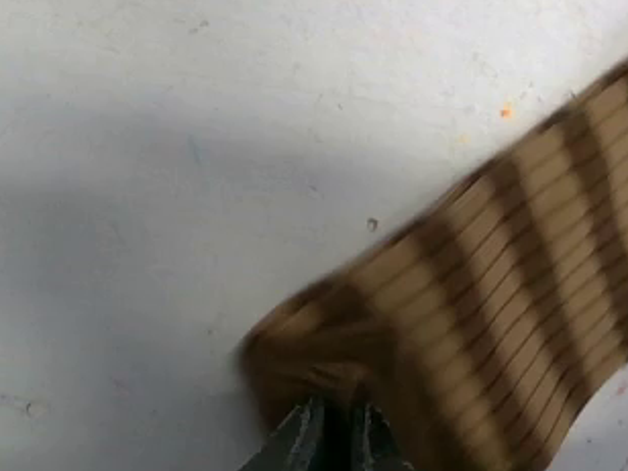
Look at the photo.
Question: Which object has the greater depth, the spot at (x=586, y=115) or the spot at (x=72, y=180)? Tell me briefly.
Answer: Farther: the spot at (x=586, y=115)

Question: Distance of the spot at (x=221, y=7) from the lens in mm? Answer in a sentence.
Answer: It's about 147 mm away.

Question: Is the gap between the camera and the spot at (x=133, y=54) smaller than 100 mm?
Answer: no

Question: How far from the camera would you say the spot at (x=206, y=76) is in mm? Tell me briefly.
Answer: Close to 147 mm.

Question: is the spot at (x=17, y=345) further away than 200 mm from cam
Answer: no

